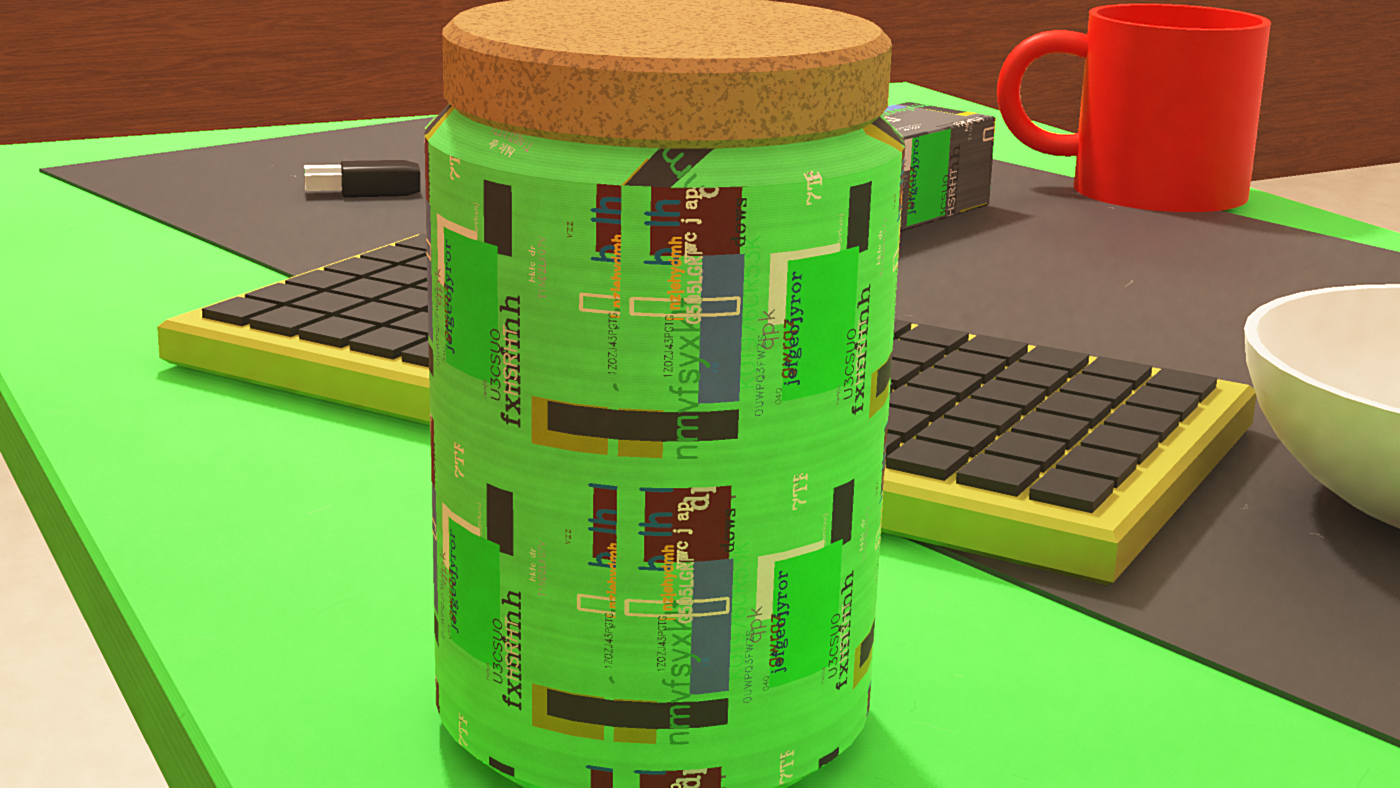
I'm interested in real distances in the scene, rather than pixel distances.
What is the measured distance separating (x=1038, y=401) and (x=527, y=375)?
238 mm

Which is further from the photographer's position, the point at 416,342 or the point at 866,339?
the point at 416,342

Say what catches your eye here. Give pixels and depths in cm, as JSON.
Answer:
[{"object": "plug", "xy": [365, 178], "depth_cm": 79.5}]

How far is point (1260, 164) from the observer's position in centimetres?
415.9

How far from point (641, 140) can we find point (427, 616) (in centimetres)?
15.9

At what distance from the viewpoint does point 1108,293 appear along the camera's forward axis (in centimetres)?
69.3

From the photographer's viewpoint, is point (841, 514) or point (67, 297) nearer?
point (841, 514)

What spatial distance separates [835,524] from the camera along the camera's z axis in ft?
1.142

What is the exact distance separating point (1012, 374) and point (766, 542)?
22.6 cm

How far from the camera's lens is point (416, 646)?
1.377ft

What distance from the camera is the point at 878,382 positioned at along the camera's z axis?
0.351 meters

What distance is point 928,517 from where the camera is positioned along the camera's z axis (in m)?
0.472

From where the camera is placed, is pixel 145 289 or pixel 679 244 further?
pixel 145 289

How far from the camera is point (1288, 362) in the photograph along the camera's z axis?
532 mm

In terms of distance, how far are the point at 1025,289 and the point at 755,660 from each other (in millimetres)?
376

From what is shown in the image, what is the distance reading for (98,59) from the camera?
2.840m

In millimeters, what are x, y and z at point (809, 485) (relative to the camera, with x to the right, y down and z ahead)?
(19, 16, 340)

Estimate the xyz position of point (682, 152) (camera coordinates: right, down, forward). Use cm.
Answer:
(-0.3, -4.0, 31.6)
